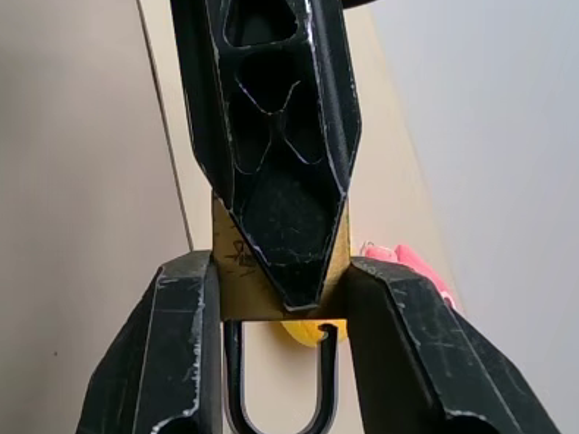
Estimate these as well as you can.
Guess how far the spot at pixel 562,122 is from the lens. Use centimetres.
Answer: 56.6 centimeters
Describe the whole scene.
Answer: Black, scuffed gripper parts surround a gold-coloured padlock in the middle of the view. Behind it are plain beige and pale grey surfaces. Something pink and something yellow are partly hidden behind the gripper and padlock.
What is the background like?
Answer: Plain beige and pale grey surfaces
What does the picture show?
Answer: A black gripper holds a brass-coloured padlock with its U-shaped shackle pointing down in the image.
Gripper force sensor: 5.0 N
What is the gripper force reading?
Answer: 5.0 N
